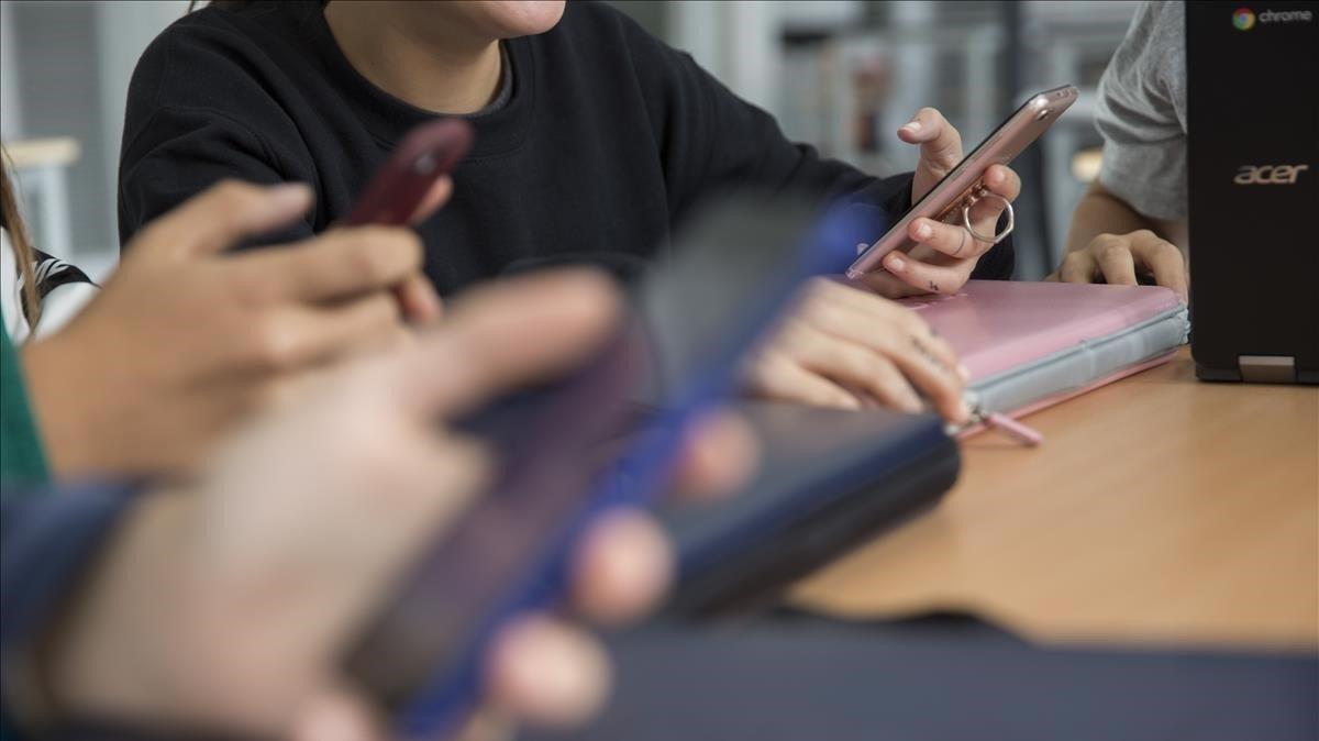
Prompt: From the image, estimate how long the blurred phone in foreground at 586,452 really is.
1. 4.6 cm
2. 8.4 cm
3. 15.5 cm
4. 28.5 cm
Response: 3

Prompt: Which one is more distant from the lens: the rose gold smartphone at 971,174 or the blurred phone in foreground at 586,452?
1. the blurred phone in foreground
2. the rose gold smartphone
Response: 2

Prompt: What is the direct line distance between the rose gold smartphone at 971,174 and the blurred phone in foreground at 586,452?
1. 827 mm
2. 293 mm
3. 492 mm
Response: 3

